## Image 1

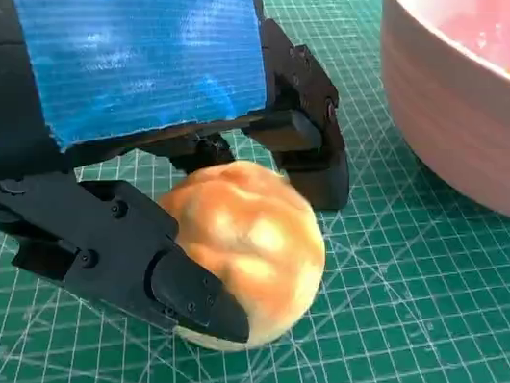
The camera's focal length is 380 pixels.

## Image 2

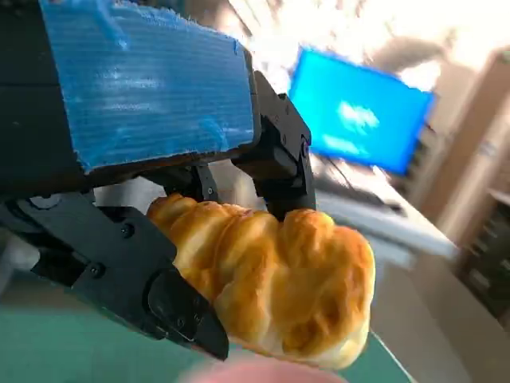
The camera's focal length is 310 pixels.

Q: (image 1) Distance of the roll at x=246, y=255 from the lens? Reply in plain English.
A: The estimated depth of the roll at x=246, y=255 from the camera is 11.7 centimeters.
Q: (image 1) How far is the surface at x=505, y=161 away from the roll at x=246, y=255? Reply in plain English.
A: The distance separating the surface at x=505, y=161 and the roll at x=246, y=255 is roughly 10.5 centimeters.
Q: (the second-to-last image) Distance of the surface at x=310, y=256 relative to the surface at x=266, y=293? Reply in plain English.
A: A straight line from the surface at x=266, y=293 to the surface at x=310, y=256 would be 1.9 centimeters long.
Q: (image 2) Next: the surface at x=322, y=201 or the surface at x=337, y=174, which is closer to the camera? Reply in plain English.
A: Looking at the surface at x=322, y=201 and the surface at x=337, y=174, the camera sits closer to the surface at x=322, y=201.
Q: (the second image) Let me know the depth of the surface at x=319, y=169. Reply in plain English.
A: The estimated depth of the surface at x=319, y=169 from the camera is 116.4 centimeters.
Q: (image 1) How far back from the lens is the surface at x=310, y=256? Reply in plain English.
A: Seen from the camera, the surface at x=310, y=256 lies at a depth of 12.3 centimeters.
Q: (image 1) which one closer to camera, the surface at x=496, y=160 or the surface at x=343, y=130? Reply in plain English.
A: Of the surface at x=496, y=160 and the surface at x=343, y=130, the one in front from the camera's view is the surface at x=496, y=160.
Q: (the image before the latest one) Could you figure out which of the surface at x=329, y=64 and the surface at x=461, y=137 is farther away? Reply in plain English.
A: Between the surface at x=329, y=64 and the surface at x=461, y=137, the more distant from the lens is the surface at x=329, y=64.
